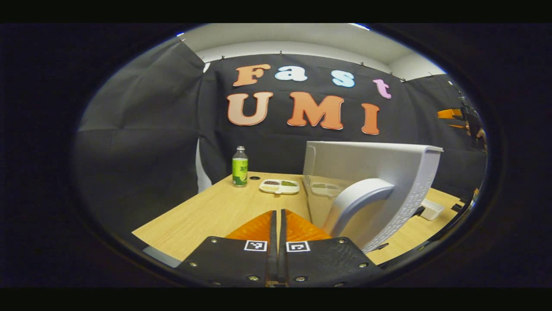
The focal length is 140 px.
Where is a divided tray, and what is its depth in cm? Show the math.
Pixel: (279, 186)
Edges: (259, 186), (299, 187)
Size in pixels = √((299 - 259)² + (187 - 186)²) = 40 px
Actual size ≈ 17.8 cm
Distance from the camera = focal length · actual size / size in pixels = 140 · 17.8 / 40 = 62.3 cm
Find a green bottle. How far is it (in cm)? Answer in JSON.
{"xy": [239, 167], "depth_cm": 52.7}
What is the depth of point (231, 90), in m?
0.88
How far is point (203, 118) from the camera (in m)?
0.90
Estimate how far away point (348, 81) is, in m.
0.79
